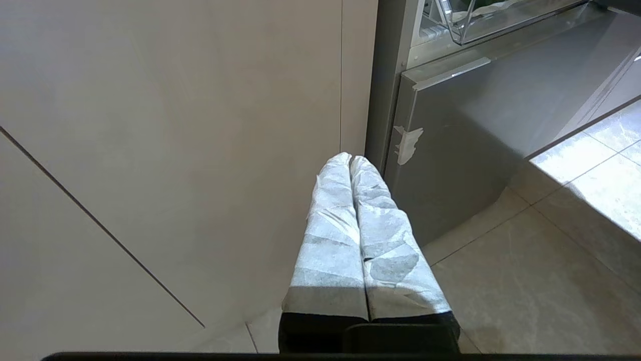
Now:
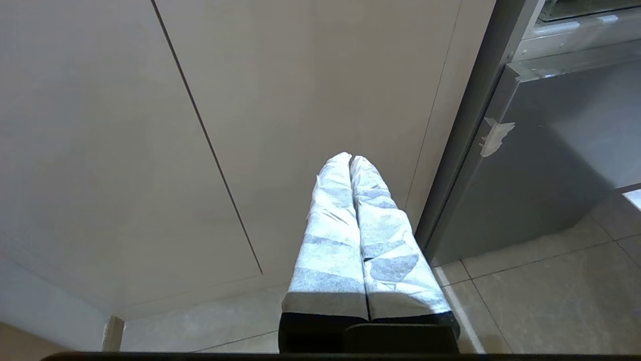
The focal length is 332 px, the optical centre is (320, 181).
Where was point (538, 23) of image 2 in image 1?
[423, 27]
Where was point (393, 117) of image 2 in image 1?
[301, 143]
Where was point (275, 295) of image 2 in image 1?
[226, 343]
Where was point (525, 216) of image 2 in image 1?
[453, 205]
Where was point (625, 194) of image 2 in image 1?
[531, 161]
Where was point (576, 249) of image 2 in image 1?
[502, 221]
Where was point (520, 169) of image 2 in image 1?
[438, 167]
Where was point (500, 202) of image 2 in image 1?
[427, 199]
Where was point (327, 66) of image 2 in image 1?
[211, 108]
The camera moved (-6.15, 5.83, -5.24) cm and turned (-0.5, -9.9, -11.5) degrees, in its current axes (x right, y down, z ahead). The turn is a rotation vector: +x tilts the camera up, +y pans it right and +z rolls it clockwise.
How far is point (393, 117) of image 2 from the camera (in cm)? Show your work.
In image 1: (301, 143)
Lens distortion: small
With the camera's turn undone = (301, 143) rotated by (0.5, 9.9, 11.5) degrees = (367, 143)
Disparity in x = 367 - 393 = -26 px
Pixels from centre = 367 - 320 = 47 px
Depth = (focal length * move right - pixels from centre * move ahead) / disparity = (332 * (-6.15) - 47 * (-5.24)) / (-26) = (-2041.8 - (-246.28)) / (-26) = -1795.52 / (-26) = 69.1 cm
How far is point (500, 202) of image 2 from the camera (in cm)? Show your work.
In image 1: (427, 199)
Lens distortion: small
With the camera's turn undone = (427, 199) rotated by (0.5, 9.9, 11.5) degrees = (488, 226)
Disparity in y = 226 - 202 = 24 px
Pixels from centre = 226 - 181 = 45 px
Depth = (focal length * move down - pixels from centre * move ahead) / disparity = (332 * 5.83 - 45 * (-5.24)) / 24 = (1935.56 - (-235.8)) / 24 = 2171.36 / 24 = 90.5 cm
